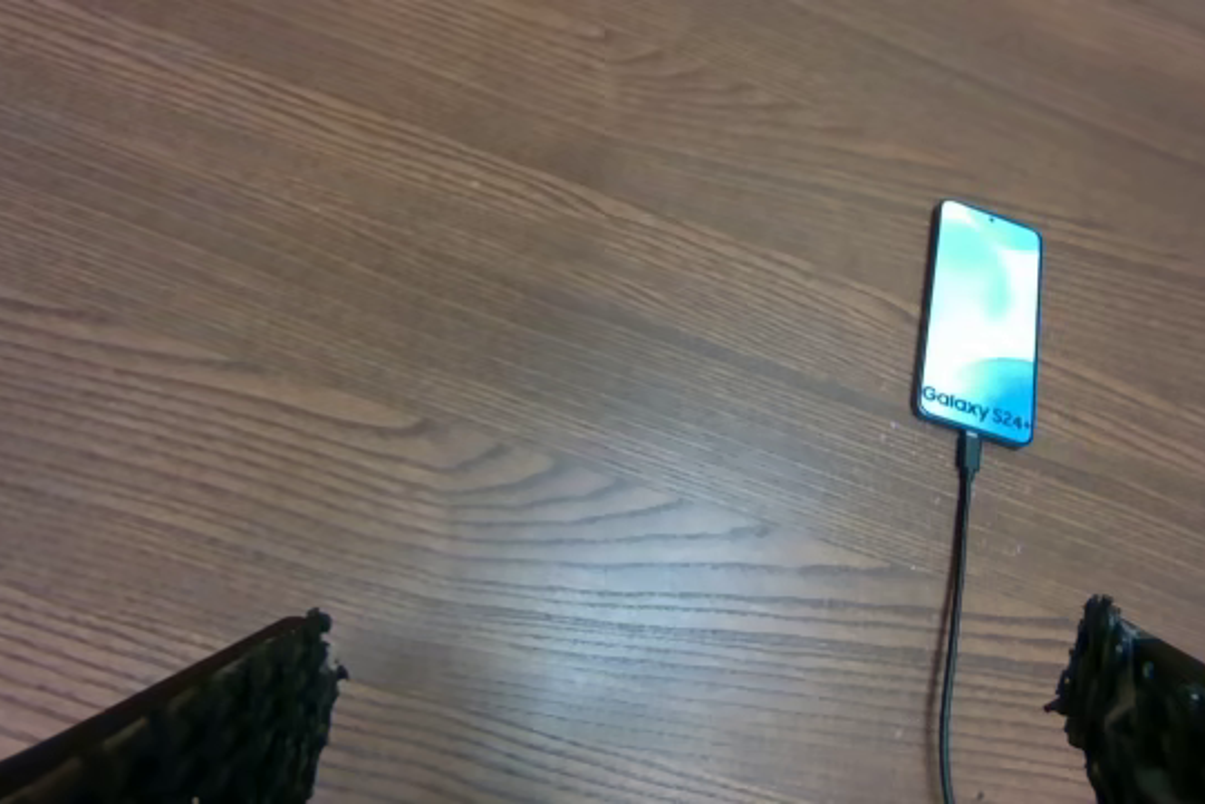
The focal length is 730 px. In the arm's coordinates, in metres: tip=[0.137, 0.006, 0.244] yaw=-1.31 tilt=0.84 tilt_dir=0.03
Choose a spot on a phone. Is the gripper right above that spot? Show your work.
Phone: pixel (976, 389)
Going straight down, the gripper lands at: (533, 669)
Gap right in the image ≈ 0.245 m
Gap up in the image ≈ 0.157 m
Image right, in the arm's axes = (cos(yaw), sin(yaw)) = (cos(-1.31), sin(-1.31)) = (0.258, -0.966)
Image up, in the arm's axes = (-sin(yaw), cos(yaw)) = (0.966, 0.258)
Move = gap right × image right + gap up × image up = 0.245 × (0.258, -0.966) + 0.157 × (0.966, 0.258) = (0.215, -0.196) m
Target = tip + move = (0.137, 0.006) + (0.215, -0.196) = (0.352, -0.190) m
Length of the move = √(0.215² + (-0.196)²) = 0.291 m
Lined up (within 0.02 m)? 0.291 ≥ 0.02, so no
